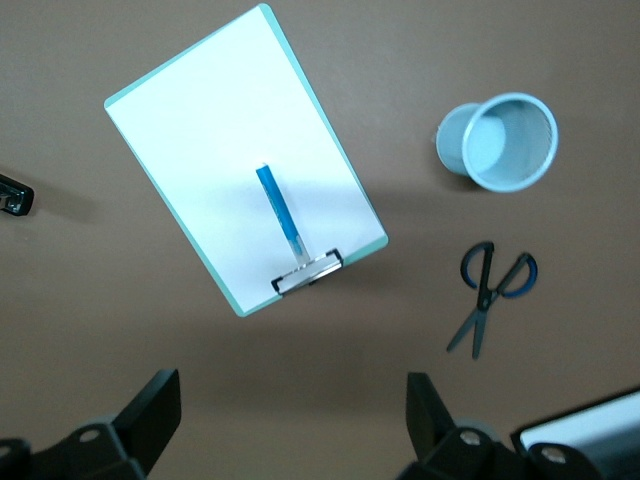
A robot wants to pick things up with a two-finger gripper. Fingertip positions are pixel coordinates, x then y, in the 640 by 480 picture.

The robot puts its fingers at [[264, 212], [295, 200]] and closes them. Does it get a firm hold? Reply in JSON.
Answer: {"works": true}

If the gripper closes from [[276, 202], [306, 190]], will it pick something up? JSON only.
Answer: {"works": false, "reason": "finger_hits_object"}

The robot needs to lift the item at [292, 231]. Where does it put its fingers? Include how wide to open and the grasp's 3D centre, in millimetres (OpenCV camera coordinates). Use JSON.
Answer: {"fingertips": [[266, 217], [296, 204]], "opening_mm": 40, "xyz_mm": [-50, -38, 475]}

